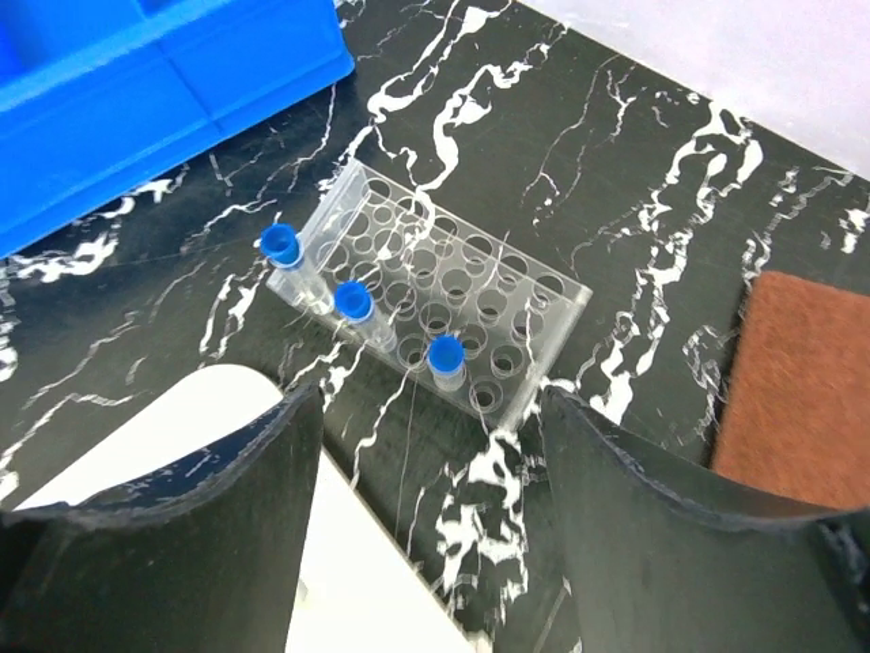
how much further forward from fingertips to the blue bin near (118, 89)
15.4 cm
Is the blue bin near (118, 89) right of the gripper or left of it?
left
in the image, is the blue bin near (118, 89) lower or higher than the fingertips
higher
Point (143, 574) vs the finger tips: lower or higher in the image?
lower
